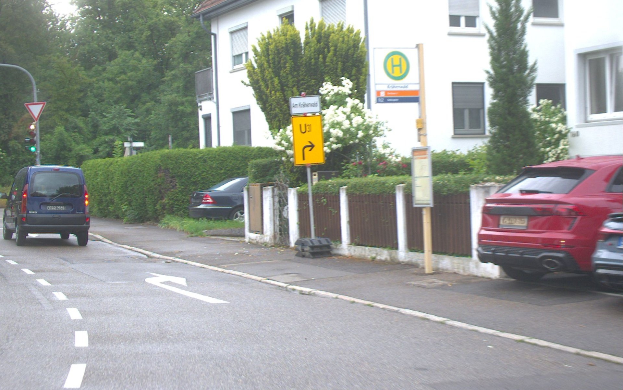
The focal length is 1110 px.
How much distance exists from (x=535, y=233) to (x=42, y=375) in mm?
6776

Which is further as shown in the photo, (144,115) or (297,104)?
(144,115)

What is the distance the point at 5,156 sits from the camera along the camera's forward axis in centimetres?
6603

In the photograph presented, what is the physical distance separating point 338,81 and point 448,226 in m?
7.37

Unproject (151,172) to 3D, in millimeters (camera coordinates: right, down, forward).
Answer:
(-4603, -529, 32452)

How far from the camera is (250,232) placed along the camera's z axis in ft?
94.2

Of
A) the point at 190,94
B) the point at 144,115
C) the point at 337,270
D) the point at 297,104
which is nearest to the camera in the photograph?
the point at 337,270

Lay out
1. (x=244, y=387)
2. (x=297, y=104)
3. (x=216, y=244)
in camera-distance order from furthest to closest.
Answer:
(x=216, y=244)
(x=297, y=104)
(x=244, y=387)

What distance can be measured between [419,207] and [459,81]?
1435 centimetres

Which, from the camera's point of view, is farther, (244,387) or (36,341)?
(36,341)

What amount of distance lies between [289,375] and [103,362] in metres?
1.69

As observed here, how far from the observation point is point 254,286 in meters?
16.4

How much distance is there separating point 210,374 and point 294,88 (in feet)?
50.3

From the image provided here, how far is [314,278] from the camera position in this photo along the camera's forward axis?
55.4 feet

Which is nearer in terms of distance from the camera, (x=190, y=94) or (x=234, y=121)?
(x=234, y=121)

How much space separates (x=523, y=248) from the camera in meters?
13.6

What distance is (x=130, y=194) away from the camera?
3440cm

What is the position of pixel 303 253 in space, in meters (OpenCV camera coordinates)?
(-0.10, 1.19, 21.32)

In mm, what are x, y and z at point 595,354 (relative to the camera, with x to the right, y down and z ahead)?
(2532, 1433, 9826)

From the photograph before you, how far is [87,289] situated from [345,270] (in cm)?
452

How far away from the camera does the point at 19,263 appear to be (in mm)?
19787

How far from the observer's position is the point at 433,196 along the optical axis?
54.5ft

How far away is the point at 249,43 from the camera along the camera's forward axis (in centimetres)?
3936
